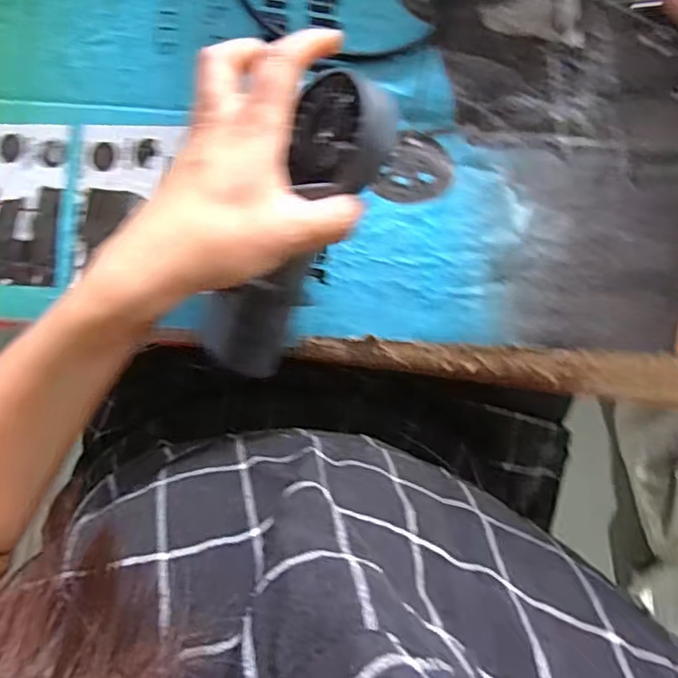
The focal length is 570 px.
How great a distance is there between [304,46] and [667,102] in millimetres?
230

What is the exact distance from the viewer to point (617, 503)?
1.187 metres

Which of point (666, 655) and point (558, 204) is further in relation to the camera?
point (558, 204)

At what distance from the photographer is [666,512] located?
3.564 feet

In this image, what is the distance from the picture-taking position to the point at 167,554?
0.223 metres

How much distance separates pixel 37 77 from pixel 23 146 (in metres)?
0.047

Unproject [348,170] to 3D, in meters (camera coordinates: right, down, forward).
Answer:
(0.004, -0.084, 0.271)

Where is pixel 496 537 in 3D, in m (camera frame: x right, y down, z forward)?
(0.059, 0.074, 0.265)

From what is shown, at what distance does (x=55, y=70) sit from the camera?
0.316m

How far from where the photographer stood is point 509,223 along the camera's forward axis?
34.8 centimetres

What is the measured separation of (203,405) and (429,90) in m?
0.294

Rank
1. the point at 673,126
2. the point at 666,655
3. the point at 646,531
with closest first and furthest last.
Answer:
the point at 666,655 → the point at 673,126 → the point at 646,531

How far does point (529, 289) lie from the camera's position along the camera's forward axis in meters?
0.351

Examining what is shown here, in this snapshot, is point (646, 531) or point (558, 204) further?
point (646, 531)

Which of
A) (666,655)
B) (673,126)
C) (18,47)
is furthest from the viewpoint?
(673,126)

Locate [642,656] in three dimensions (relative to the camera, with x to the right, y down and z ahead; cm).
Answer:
(9.8, 10.2, 24.4)

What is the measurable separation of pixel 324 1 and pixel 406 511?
0.285 metres

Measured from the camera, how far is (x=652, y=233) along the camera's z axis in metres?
0.359

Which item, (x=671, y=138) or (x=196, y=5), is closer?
(x=196, y=5)

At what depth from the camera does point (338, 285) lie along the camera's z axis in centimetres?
34.1

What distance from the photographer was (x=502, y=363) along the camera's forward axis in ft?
1.172

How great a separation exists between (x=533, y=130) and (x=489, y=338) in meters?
0.128

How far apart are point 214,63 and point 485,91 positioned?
0.174 metres
